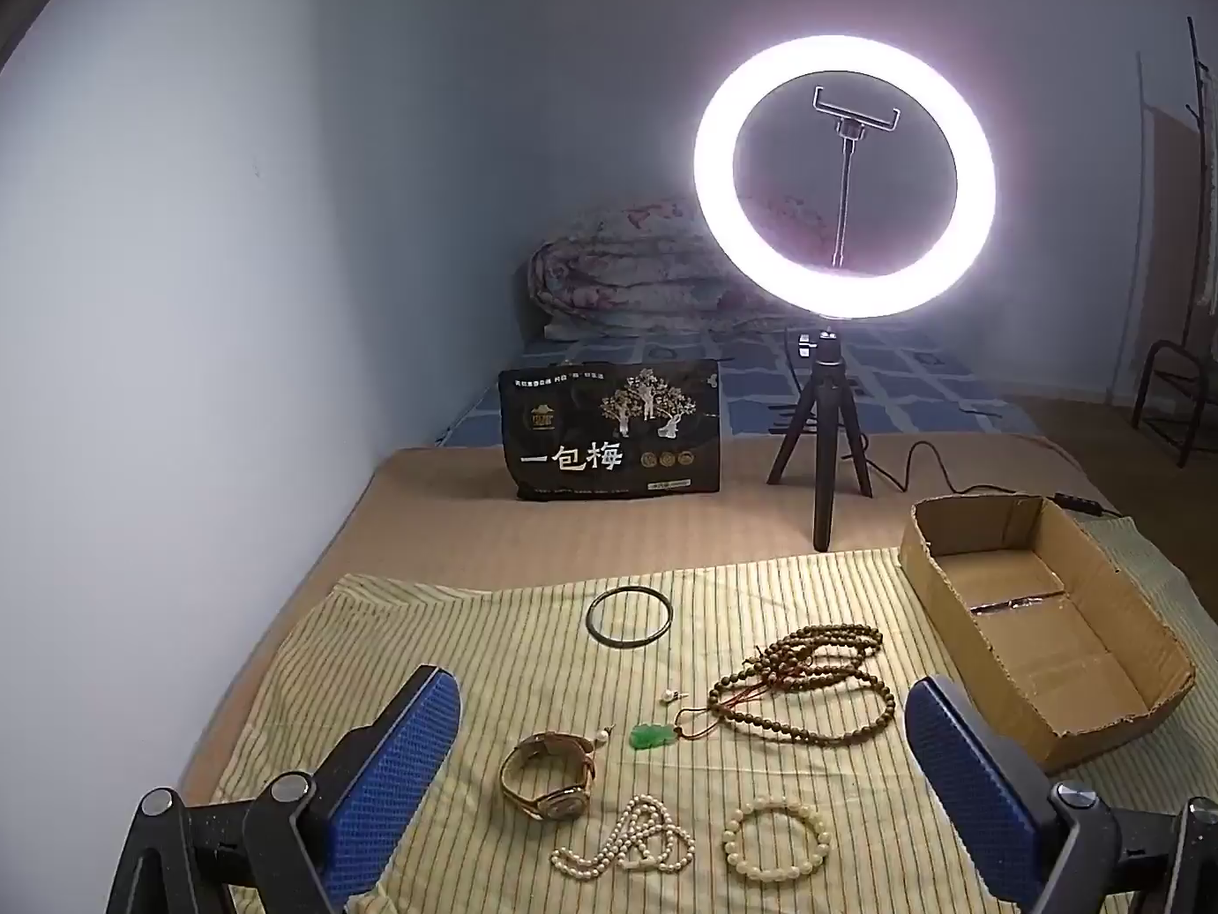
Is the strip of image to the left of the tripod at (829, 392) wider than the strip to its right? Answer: yes
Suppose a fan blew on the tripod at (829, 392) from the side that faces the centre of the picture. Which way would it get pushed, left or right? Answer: right
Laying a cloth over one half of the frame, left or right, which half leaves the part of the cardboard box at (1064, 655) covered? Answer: right
